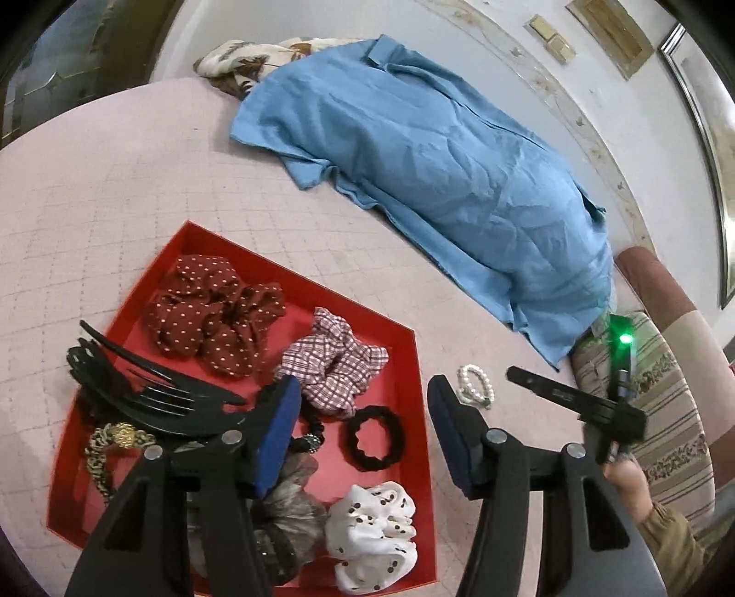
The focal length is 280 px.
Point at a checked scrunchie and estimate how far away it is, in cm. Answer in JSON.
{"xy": [335, 367], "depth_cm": 21.5}
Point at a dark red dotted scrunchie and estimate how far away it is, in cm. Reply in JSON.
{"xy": [212, 316], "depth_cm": 15.7}
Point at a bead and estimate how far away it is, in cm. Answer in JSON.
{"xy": [310, 442], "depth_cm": 16.2}
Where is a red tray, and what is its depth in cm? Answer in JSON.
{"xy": [415, 367], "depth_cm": 25.4}
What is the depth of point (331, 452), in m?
0.185
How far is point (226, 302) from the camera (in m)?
0.184
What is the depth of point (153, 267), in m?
0.147
